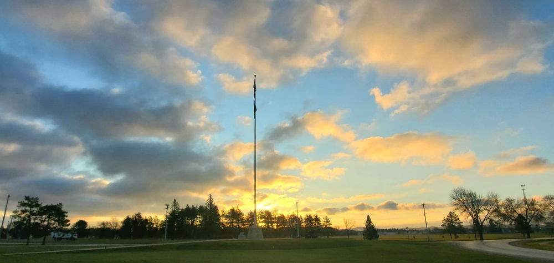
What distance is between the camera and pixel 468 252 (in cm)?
3753

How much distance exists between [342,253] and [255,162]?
24.4 metres

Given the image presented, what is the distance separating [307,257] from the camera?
92.0 ft

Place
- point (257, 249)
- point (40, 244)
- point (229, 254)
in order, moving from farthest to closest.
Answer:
point (40, 244)
point (257, 249)
point (229, 254)

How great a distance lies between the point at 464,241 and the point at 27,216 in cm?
9051

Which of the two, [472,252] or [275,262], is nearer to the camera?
[275,262]

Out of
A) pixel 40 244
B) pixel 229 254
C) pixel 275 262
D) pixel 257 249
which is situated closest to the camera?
pixel 275 262

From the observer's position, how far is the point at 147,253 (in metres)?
32.4

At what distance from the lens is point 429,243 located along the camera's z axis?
53.6m

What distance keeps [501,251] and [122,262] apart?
42.9 m

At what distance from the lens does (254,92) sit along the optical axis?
55312 mm

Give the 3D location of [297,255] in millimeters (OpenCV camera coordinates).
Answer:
(1824, 11168, 29359)

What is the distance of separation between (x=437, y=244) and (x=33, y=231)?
68.9 meters

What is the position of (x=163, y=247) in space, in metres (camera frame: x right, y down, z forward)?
(-13.59, 13.85, 38.84)

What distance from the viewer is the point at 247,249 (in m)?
36.3

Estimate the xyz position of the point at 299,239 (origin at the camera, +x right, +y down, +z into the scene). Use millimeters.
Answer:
(3257, 15722, 47250)

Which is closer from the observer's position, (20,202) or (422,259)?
(422,259)

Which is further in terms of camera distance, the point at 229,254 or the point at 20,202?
the point at 20,202

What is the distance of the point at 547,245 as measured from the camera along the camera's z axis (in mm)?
52531

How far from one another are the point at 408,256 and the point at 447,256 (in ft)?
12.4

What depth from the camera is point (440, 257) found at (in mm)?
29641

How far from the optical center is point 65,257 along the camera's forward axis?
28125mm

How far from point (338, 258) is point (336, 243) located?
55.6 ft
